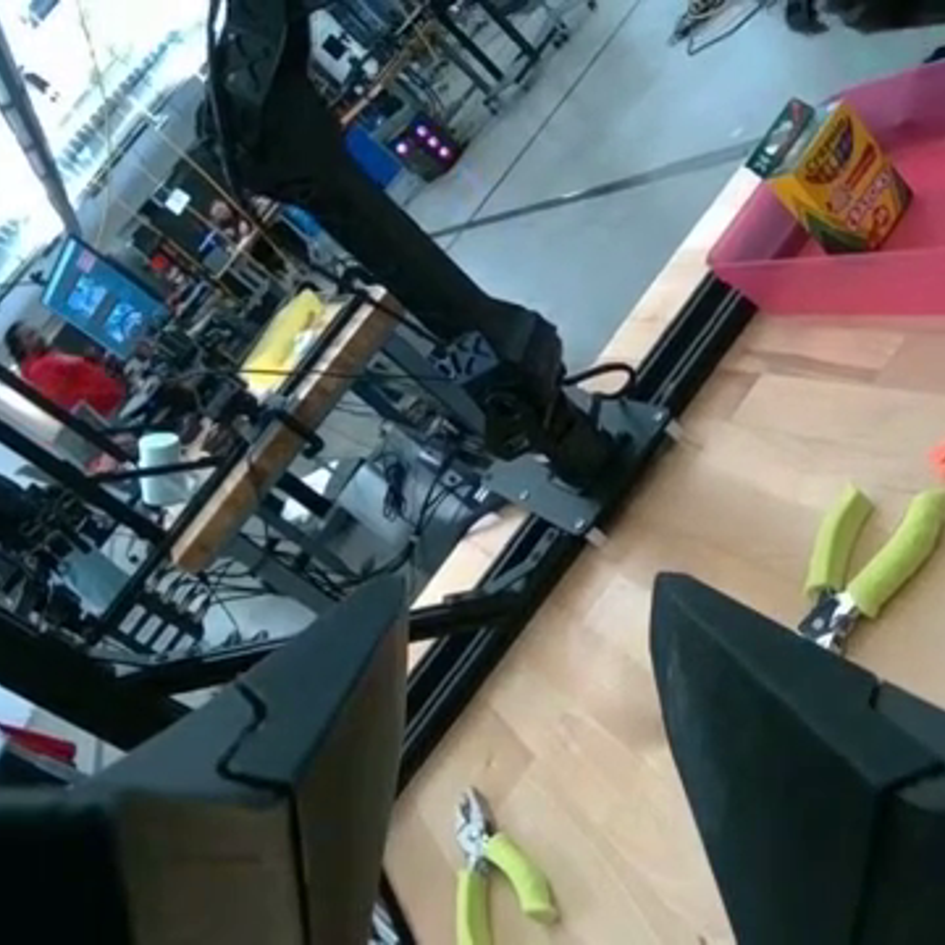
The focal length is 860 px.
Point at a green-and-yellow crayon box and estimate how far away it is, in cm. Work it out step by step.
Location: (820, 161)
Edges: (779, 115), (889, 235)
Size in pixels = sqrt((889 - 779)^2 + (235 - 115)^2) = 163 px
True size ≈ 11.9 cm
Distance = focal length * true size / size in pixels = 860 * 11.9 / 163 = 62.8 cm
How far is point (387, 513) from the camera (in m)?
2.981
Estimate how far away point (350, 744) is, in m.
0.074
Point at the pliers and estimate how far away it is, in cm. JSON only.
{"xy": [489, 849], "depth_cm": 53.4}
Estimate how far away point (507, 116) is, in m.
5.728
